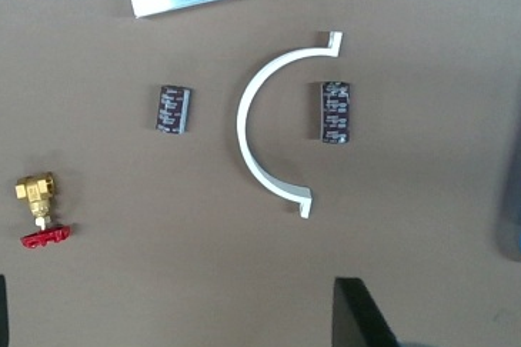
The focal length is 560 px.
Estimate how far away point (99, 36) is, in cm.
58.1
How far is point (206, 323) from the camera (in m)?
0.640
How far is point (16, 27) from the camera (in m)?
0.578
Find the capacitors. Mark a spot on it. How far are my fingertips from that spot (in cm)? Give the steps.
Where the fingertips would meet: at (169, 308), depth ≈ 16.4 cm
Capacitors: at (173, 107), depth ≈ 56.6 cm
Ahead = object depth - fingertip depth = 56.6 - 16.4 = 40.2 cm
Right of the fingertips ≈ -2.1 cm
Down from the fingertips ≈ -5.3 cm
Straight-line distance = √(ahead² + right² + down²) = √(40.2² + (-2.1)² + (-5.3)²) = 40.6 cm
